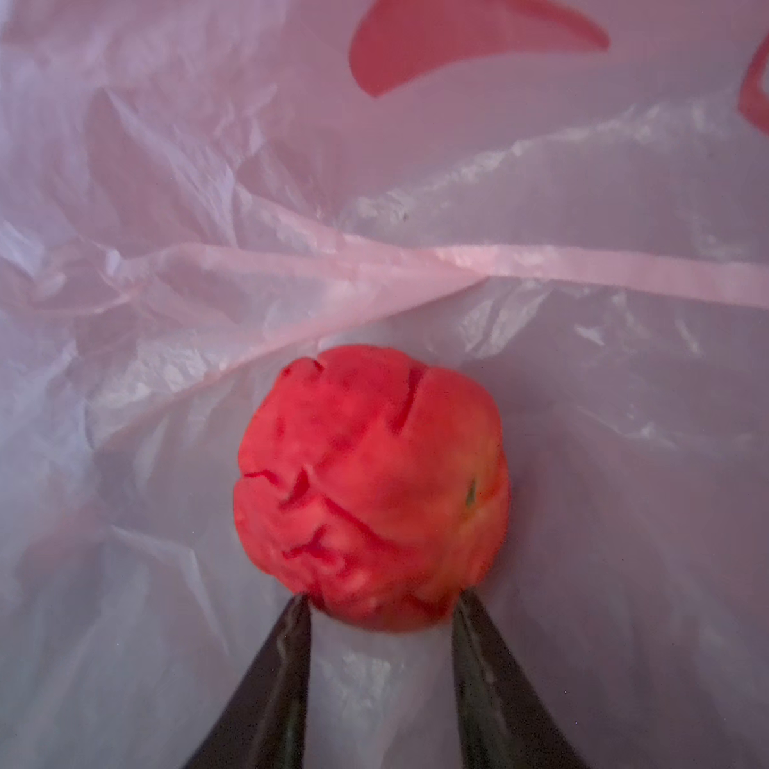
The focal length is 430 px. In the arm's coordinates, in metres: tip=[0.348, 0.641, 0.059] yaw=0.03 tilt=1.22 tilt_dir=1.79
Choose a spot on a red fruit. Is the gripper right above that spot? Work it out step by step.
Red fruit: pixel (370, 486)
Where the gripper would land: (370, 620)
Error right in the image ≈ 0.012 m
Error up in the image ≈ 0.018 m
Image right, in the arm's axes = (cos(yaw), sin(yaw)) = (cos(0.03), sin(0.03)) = (1.000, 0.030)
Image up, in the arm's axes = (-sin(yaw), cos(yaw)) = (-0.030, 1.000)
Move = error right · image right + error up · image up = 0.012 · (1.000, 0.030) + 0.018 · (-0.030, 1.000) = (0.011, 0.018) m
Target = tip + move = (0.348, 0.641) + (0.011, 0.018) = (0.359, 0.659) m
Length of the move = √(0.011² + 0.018²) = 0.021 m
Lined up (within 0.02 m)? 0.021 ≥ 0.02, so no
